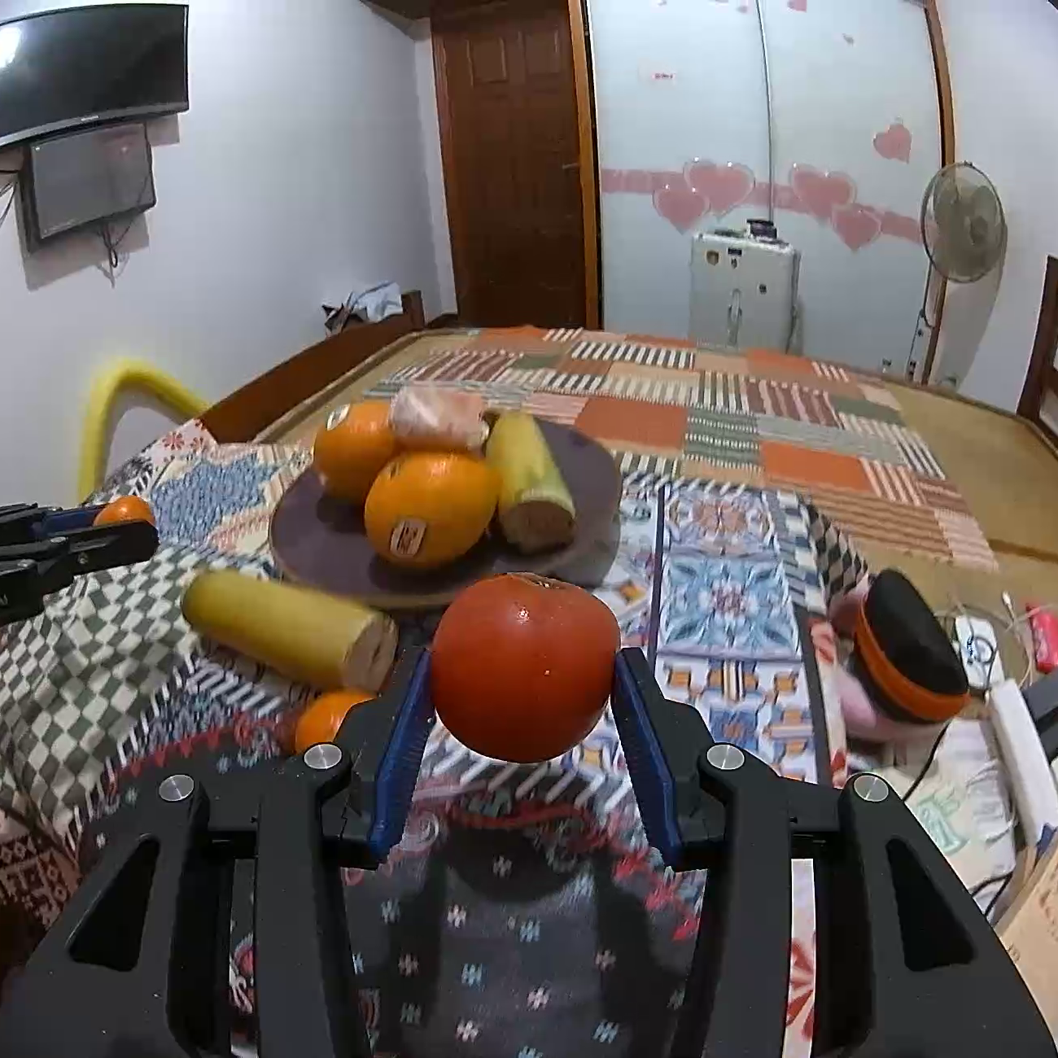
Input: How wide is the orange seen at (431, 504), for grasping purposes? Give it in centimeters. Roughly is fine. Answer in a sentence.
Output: The orange seen at (431, 504) is roughly 6 cm across.
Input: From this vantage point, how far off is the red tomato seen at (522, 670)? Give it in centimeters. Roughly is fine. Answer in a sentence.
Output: In camera coordinates, the red tomato seen at (522, 670) has a depth of 11 cm.
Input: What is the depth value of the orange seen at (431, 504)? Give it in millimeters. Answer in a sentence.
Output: Seen from the camera, the orange seen at (431, 504) lies at a depth of 202 mm.
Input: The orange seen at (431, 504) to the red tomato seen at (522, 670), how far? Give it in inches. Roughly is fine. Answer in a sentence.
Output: The actual distance between the orange seen at (431, 504) and the red tomato seen at (522, 670) is close to 4 in.
